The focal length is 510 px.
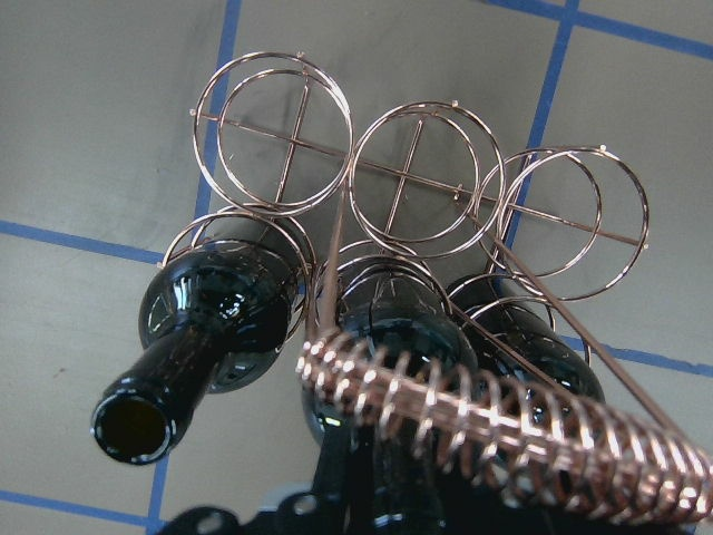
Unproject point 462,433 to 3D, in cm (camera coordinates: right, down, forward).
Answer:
(2.1, 3.6, 11.0)

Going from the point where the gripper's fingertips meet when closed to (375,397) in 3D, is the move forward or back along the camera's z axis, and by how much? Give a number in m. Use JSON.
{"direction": "back", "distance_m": 0.045}

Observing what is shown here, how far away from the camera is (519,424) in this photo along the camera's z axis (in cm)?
10.4

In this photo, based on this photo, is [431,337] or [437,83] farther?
[437,83]

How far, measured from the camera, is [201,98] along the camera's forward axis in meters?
0.357

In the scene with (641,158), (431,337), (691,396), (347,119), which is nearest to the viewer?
(431,337)

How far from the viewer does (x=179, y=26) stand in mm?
365

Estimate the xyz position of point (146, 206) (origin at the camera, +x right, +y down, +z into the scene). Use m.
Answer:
(-0.166, -0.044, 0.393)

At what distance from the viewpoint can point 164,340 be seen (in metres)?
0.198

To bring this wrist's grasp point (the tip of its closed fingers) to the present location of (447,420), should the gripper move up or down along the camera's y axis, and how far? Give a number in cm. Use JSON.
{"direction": "up", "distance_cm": 2.6}

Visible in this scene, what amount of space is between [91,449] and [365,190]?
1.055ft

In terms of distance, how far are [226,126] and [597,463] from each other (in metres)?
0.348

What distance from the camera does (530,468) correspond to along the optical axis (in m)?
0.101

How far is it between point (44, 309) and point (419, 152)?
1.056ft

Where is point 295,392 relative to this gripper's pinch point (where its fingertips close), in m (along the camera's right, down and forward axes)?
(-0.067, 0.047, 0.268)

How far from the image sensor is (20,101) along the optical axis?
1.233 feet

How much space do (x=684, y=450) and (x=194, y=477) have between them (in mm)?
424

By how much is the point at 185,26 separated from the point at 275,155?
10.9 cm

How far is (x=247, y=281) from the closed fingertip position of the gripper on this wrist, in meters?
0.118

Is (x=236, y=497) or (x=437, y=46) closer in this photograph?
(x=437, y=46)

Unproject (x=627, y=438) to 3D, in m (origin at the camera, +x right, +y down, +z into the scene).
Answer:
(0.053, 0.035, 0.103)

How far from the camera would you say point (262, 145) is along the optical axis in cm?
38.4

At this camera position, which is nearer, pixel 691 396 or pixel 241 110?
pixel 241 110

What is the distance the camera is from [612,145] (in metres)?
0.386

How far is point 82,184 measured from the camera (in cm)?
38.9

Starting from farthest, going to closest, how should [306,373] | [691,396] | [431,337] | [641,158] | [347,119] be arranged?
[691,396]
[641,158]
[347,119]
[431,337]
[306,373]

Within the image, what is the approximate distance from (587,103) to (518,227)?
4.07 inches
